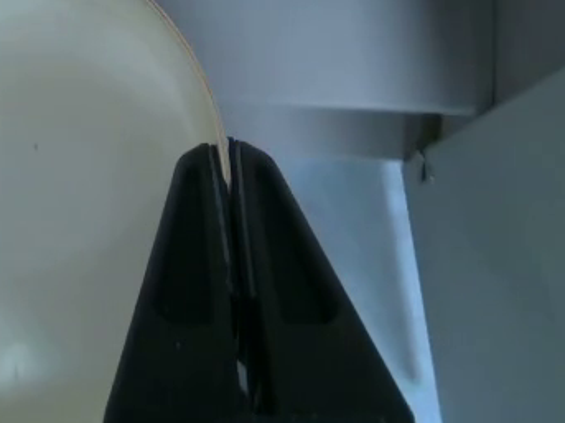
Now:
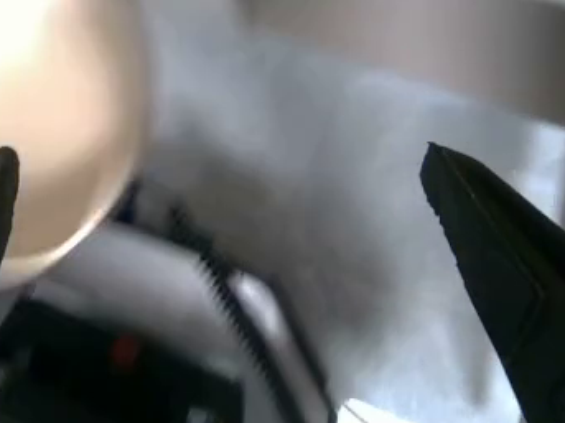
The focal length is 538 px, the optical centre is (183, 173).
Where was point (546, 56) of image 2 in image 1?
[364, 116]
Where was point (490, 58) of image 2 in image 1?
[327, 127]
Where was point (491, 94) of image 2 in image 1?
[337, 152]
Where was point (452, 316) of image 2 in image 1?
[375, 324]
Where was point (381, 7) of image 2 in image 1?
[240, 111]
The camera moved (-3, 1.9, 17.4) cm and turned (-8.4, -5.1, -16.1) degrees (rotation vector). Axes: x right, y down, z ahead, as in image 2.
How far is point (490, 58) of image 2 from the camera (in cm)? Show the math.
In image 1: (327, 127)
Lens distortion: small
Corrected for the turn = (327, 127) rotated by (8.4, 5.1, 16.1) degrees = (401, 96)
Shift in x = 401 - 490 = -89 px
Pixels from centre = 401 - 183 = 218 px
Depth = (focal length * move right - pixels from centre * move ahead) / shift = (538 * (-3) - 218 * 17.4) / (-89) = (-1614 - 3793.2) / (-89) = -5407.2 / (-89) = 60.8 cm
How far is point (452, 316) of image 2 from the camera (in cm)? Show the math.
In image 1: (375, 324)
Lens distortion: small
Corrected for the turn = (375, 324) rotated by (8.4, 5.1, 16.1) degrees = (383, 299)
Shift in x = 383 - 452 = -69 px
Pixels from centre = 383 - 183 = 200 px
Depth = (focal length * move right - pixels from centre * move ahead) / shift = (538 * (-3) - 200 * 17.4) / (-69) = (-1614 - 3480) / (-69) = -5094 / (-69) = 73.8 cm
